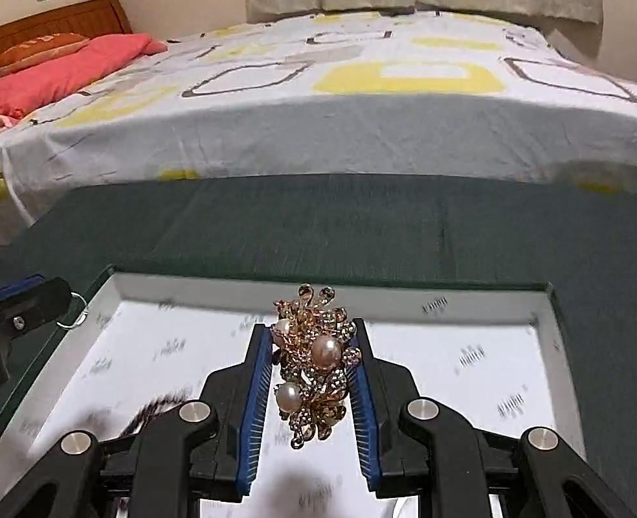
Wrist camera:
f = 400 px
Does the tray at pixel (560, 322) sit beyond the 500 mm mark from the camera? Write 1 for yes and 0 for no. 0
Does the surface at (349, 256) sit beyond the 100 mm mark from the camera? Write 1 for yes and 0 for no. 1
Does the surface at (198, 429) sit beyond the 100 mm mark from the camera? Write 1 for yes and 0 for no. 0
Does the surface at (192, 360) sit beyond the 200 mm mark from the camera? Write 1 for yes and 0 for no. 1
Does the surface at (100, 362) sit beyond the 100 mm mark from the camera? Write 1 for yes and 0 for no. 1
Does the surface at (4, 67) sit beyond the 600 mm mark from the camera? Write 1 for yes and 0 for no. 1
